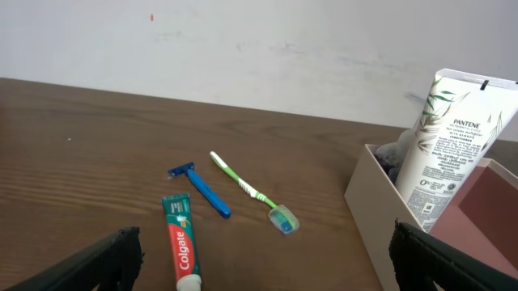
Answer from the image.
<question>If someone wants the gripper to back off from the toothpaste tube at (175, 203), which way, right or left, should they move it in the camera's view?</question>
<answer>right</answer>
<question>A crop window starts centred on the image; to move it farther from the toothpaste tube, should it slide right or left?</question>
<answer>right</answer>
